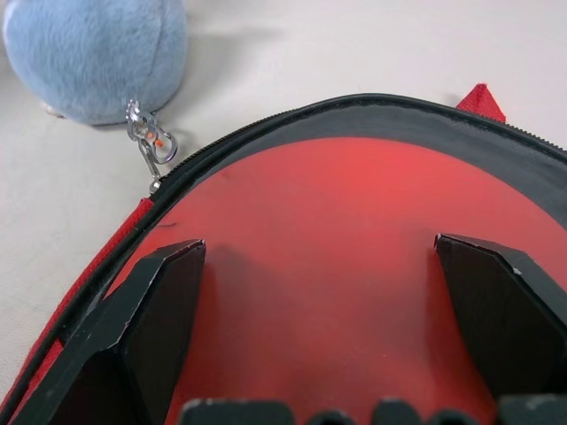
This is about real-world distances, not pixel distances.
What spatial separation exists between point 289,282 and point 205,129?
90mm

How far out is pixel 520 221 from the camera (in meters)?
0.112

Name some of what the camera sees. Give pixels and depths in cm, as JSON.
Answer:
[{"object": "metal clasp", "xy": [145, 142], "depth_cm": 15.0}, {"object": "black zipper edging", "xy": [409, 102], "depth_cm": 14.7}]

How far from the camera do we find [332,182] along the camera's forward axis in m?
0.119

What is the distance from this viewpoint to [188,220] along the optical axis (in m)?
0.113

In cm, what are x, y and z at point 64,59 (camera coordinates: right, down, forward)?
(-8.6, -6.1, 13.9)

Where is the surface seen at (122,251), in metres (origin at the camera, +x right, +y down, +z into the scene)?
(-0.050, 0.013, 0.111)

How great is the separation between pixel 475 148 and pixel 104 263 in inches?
5.56

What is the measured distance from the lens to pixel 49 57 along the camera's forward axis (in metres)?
0.137

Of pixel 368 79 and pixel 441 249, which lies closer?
pixel 441 249

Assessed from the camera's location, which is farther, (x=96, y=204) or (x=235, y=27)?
(x=235, y=27)

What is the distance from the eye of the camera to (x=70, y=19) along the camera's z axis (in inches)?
5.17

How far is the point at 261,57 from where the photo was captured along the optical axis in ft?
0.636

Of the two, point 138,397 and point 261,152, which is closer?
point 138,397

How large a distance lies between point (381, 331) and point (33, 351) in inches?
3.97

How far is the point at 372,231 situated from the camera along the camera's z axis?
0.360 feet

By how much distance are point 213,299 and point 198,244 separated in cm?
1.6

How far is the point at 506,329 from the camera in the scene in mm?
73
